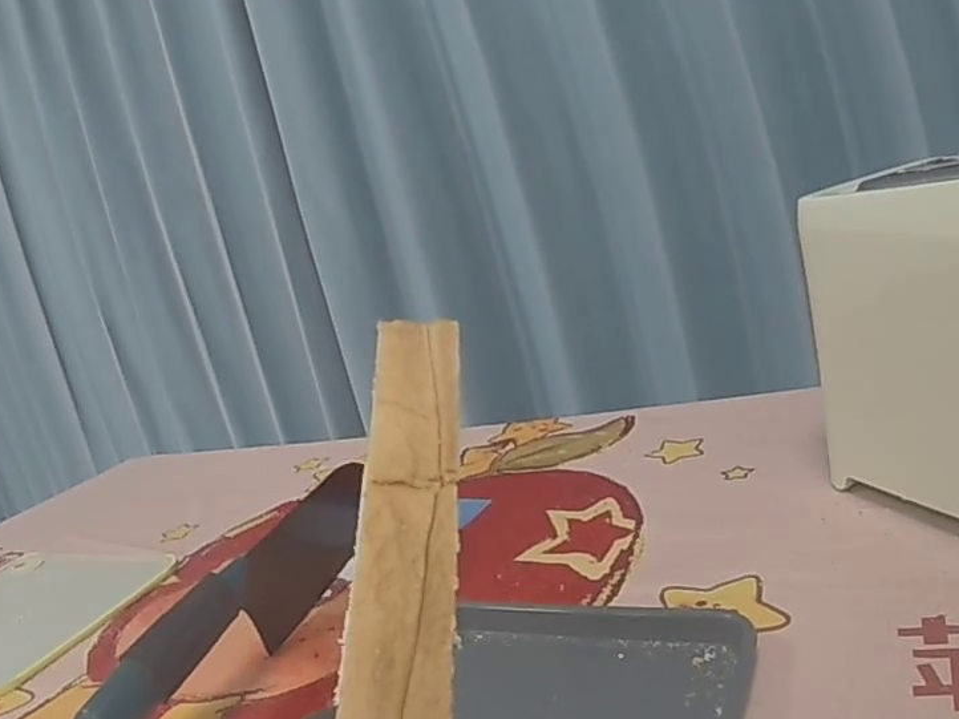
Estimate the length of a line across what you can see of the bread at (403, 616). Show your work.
True size ≈ 1.3 cm
Edge pixels: (345, 614), (455, 619)
Size in the image = √((455 − 345)² + (619 − 614)²) = 110 px
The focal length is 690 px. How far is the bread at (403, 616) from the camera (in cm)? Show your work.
Depth = focal length × true size ÷ size in the image = 690 × 1.3 ÷ 110 = 8.2 cm
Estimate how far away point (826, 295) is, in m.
0.309
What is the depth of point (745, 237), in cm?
91.5
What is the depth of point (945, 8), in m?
0.679
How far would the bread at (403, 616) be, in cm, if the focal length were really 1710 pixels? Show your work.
Depth = focal length × true size ÷ size in the image = 1710 × 1.3 ÷ 110 = 20.2 cm
